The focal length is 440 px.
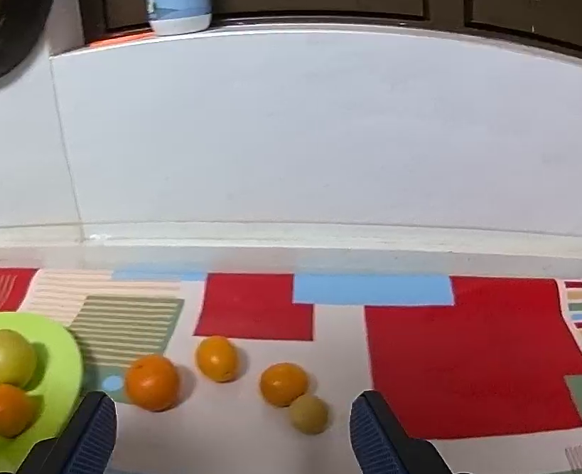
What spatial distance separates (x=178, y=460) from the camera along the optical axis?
0.255 m

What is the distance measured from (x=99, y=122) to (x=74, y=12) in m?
0.140

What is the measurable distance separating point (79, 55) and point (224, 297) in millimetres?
276

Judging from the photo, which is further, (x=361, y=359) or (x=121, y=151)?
(x=121, y=151)

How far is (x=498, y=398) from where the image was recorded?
0.301 metres

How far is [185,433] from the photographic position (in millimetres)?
275

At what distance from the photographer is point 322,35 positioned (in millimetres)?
354

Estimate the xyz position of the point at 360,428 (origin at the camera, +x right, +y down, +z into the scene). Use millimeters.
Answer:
(19, 49, 106)

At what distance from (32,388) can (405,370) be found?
0.303 metres

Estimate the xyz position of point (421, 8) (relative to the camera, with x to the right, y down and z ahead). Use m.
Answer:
(0.141, -0.236, 0.397)

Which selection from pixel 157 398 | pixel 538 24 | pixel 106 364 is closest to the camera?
pixel 157 398

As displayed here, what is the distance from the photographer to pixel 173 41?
35.7 cm

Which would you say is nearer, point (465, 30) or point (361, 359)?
point (361, 359)

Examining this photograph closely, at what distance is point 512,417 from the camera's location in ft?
0.928

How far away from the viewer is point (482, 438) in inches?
10.58

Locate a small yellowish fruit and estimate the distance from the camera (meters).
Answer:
(308, 414), 0.272 meters

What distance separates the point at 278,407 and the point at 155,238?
0.768 ft

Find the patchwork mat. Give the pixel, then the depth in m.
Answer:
(477, 349), 0.348 m

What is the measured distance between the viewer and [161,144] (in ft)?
1.325
